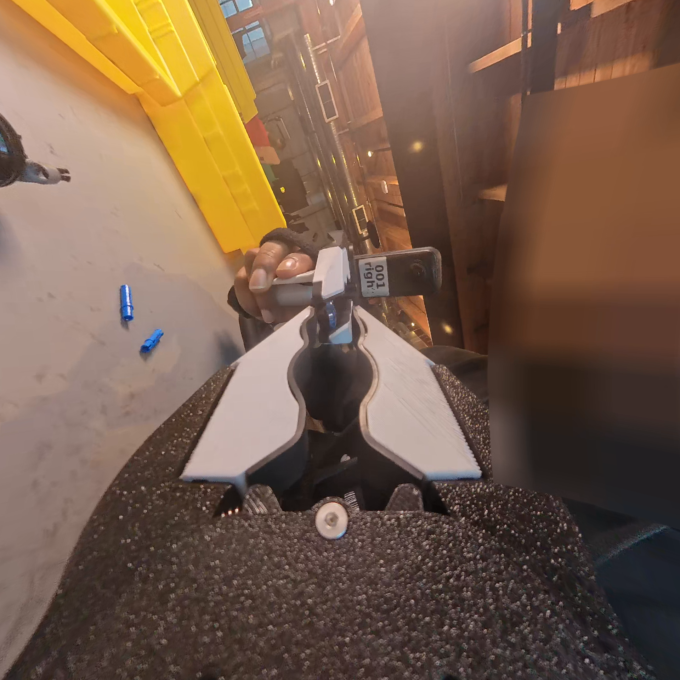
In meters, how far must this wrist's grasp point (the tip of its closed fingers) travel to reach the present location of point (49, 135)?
0.20

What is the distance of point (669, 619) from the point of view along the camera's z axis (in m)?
0.16

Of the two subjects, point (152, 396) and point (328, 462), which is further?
point (328, 462)

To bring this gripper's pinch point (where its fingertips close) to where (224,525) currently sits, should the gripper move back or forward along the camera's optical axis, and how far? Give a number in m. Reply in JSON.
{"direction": "back", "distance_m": 0.101}

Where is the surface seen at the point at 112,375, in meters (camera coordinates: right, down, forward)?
(-0.110, 0.017, 0.137)

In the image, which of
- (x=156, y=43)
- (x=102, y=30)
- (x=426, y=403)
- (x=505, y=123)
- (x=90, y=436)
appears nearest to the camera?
(x=426, y=403)

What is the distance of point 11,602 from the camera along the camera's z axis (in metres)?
0.07

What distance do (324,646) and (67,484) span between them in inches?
4.38

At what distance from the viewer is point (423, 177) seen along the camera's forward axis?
3732mm

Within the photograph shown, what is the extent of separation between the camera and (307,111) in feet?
16.04

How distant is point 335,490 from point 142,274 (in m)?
0.25

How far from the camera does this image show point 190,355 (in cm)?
21.6

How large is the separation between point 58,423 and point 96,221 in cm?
13.3

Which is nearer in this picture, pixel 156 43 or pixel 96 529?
pixel 96 529

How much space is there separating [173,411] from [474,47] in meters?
4.19

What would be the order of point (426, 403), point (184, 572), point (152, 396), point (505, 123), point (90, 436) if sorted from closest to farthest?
point (184, 572) < point (426, 403) < point (90, 436) < point (152, 396) < point (505, 123)

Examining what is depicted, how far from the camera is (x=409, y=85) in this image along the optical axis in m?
3.19

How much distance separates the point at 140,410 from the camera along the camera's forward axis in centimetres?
14.5

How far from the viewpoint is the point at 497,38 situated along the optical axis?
270.4 centimetres

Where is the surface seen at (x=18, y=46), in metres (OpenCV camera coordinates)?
(-0.196, -0.179, 0.174)

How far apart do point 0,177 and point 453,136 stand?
14.045 ft

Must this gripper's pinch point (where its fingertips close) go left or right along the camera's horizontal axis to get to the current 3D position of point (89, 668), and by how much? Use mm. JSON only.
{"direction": "left", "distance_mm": 33}

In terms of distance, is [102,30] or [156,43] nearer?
[102,30]

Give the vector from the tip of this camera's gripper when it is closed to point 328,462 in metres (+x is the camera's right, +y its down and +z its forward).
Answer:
(-0.013, 0.152, 0.169)

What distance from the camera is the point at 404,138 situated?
11.664 ft

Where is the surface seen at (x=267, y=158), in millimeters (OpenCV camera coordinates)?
(-733, -1831, 2872)

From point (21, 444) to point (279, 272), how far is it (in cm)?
13.9
